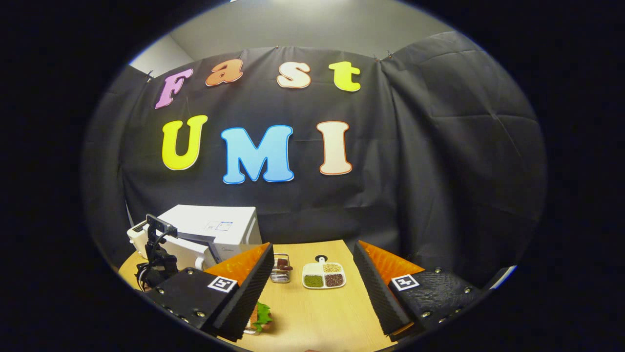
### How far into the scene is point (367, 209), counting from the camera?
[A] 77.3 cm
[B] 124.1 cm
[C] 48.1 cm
A

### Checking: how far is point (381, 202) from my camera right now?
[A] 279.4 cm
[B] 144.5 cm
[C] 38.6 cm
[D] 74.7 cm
D

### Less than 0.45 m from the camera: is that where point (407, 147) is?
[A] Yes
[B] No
B

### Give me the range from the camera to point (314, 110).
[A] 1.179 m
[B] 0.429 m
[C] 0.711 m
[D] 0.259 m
C

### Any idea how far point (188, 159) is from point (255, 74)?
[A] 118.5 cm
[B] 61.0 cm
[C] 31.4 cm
B

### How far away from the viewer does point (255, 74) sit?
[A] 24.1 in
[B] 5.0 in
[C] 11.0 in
A

